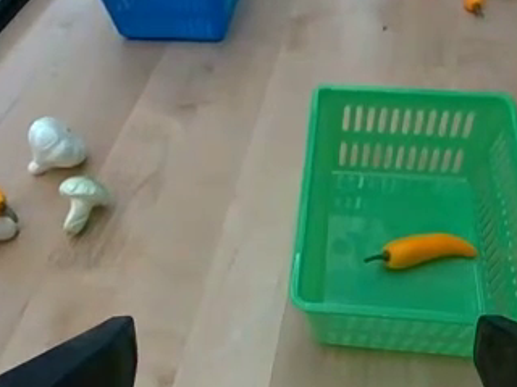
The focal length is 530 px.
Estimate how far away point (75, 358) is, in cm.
8.6
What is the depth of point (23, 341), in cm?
27.7
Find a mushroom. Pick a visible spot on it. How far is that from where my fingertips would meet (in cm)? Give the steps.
Where the fingertips would meet: at (306, 349), depth ≈ 11.0 cm
Mushroom: at (86, 194), depth ≈ 30.9 cm
Forward = object depth − fingertip depth = 30.9 − 11.0 = 19.9 cm
Right of the fingertips ≈ -11.1 cm
Down from the fingertips ≈ -5.7 cm
Straight-line distance = √(forward² + right² + down²) = √(19.9² + (-11.1)² + (-5.7)²) = 23.5 cm
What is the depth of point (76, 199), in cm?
31.1
